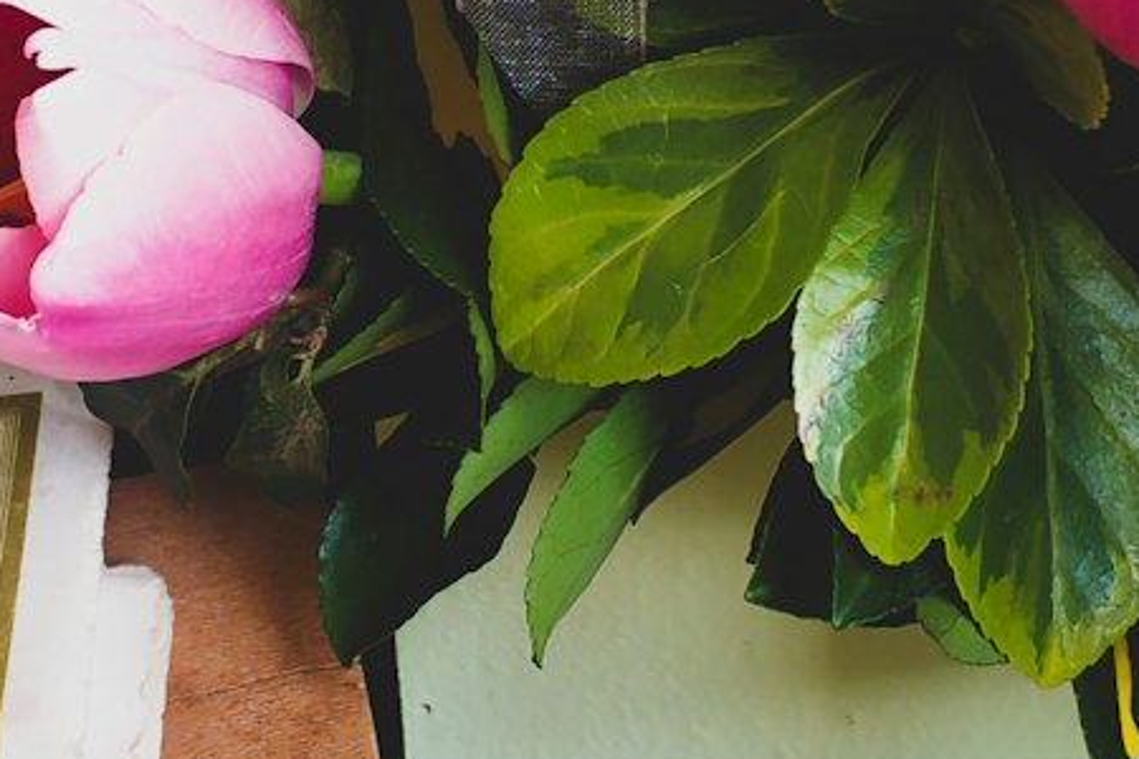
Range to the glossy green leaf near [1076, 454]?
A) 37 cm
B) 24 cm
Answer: A
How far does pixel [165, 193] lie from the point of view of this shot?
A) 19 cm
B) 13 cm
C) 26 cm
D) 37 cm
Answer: D
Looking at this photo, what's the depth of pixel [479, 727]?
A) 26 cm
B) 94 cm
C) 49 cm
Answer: C
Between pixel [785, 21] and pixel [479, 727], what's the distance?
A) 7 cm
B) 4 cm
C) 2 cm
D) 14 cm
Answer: D
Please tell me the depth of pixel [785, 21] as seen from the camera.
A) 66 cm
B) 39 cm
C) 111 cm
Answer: B
